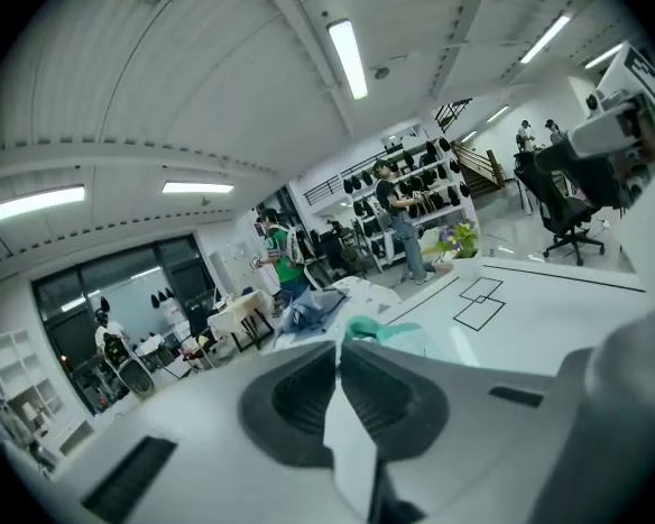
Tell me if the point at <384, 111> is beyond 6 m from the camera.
No.
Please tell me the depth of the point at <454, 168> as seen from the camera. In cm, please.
Close to 219.8 cm.
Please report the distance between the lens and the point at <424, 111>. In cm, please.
Looks like 245.4 cm.
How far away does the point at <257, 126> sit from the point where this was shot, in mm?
The camera is 1890 mm from the point at <257, 126>.
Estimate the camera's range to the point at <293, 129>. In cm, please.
The depth is 230.3 cm.
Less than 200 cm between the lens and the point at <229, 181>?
No.
